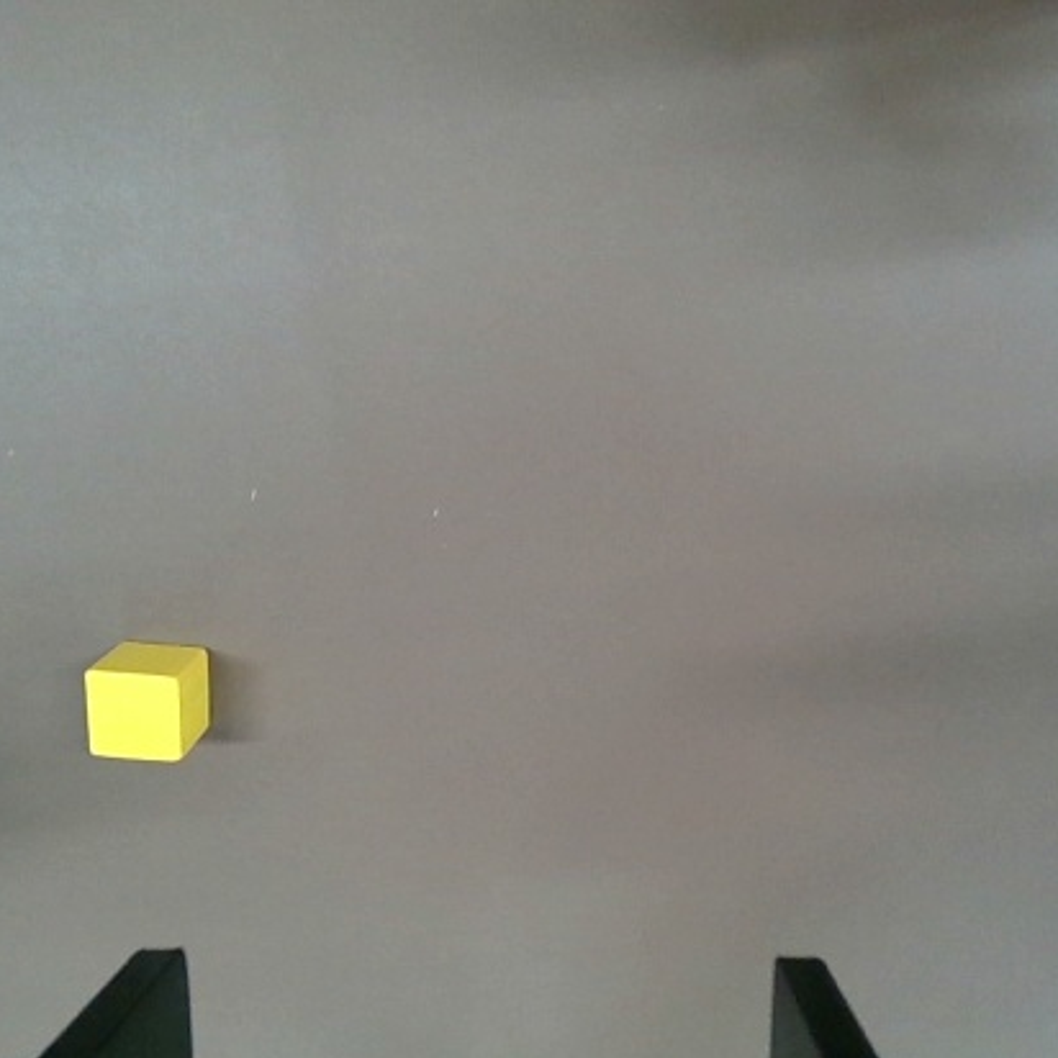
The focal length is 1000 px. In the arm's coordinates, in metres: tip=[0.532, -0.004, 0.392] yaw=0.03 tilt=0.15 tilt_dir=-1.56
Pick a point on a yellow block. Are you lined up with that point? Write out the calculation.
Yellow block: pixel (145, 699)
Spot straight below the gripper: (530, 538)
Error right in the picture ≈ -0.201 m
Error up in the picture ≈ -0.074 m
Picture right, in the arm's axes = (cos(yaw), sin(yaw)) = (cos(0.03), sin(0.03)) = (1.000, 0.030)
Picture up, in the arm's axes = (-sin(yaw), cos(yaw)) = (-0.030, 1.000)
Move = error right × picture right + error up × picture up = -0.201 × (1.000, 0.030) + (-0.074) × (-0.030, 1.000) = (-0.199, -0.080) m
Goal = tip + move = (0.532, -0.004) + (-0.199, -0.080) = (0.333, -0.084) m
Distance to move = √((-0.199)² + (-0.080)²) = 0.214 m
Lined up (within 0.02 m)? 0.214 ≥ 0.02, so no
